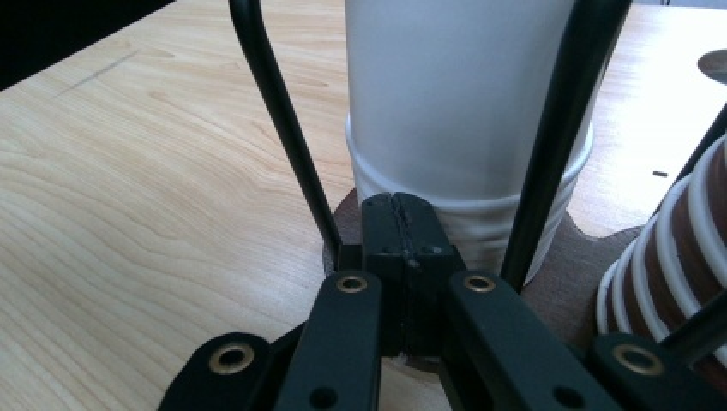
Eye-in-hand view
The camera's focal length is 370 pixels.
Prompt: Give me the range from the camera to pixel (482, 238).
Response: 9.7 cm.

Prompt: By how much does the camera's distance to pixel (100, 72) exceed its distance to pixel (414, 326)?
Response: 27.1 cm.

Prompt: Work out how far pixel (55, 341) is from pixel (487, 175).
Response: 19.7 cm.

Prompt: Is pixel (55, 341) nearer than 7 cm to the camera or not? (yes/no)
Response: No.

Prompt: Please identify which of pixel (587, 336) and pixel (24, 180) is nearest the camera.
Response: Pixel (587, 336).

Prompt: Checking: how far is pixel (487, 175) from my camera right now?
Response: 8.4 cm.

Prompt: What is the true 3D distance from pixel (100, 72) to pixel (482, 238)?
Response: 39.8 cm.

